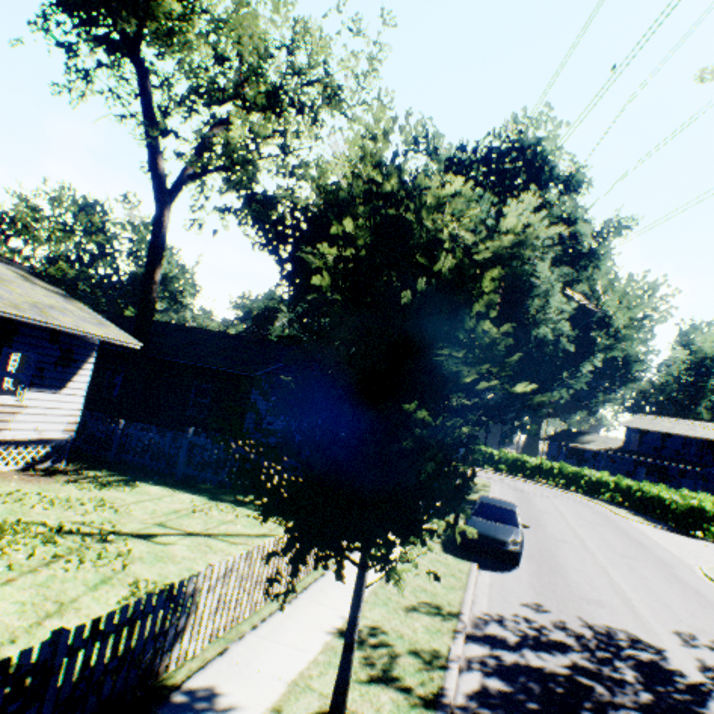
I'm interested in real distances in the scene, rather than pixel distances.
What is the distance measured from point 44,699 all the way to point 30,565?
5.34 meters

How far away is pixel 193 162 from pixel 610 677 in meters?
24.5

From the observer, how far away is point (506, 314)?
29.6m

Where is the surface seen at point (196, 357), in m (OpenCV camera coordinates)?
(-7.41, 0.04, 23.47)

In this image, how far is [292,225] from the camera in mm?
31644

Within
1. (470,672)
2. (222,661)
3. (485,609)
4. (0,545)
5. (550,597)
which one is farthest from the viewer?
(550,597)

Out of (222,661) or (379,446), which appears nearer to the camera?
(379,446)

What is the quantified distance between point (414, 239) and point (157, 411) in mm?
21518

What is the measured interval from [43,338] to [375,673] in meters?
13.9

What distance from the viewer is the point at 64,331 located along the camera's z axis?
16.1 metres

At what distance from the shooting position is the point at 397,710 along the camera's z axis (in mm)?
6248

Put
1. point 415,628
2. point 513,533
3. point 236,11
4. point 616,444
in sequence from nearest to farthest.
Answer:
point 415,628, point 513,533, point 236,11, point 616,444

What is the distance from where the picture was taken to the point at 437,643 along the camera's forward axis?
832 cm

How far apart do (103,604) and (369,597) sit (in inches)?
190

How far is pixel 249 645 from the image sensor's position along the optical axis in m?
7.32

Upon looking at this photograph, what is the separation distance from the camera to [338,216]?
30734mm

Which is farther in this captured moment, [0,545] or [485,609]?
[485,609]

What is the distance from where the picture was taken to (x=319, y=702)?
6.16 meters

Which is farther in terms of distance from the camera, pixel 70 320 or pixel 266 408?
pixel 266 408

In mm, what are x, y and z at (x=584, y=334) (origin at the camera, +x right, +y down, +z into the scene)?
(17358, -1681, 35292)

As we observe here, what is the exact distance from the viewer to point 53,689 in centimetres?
471

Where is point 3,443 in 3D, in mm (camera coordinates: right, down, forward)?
(-10247, 2548, 14970)

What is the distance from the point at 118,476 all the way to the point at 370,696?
1352cm
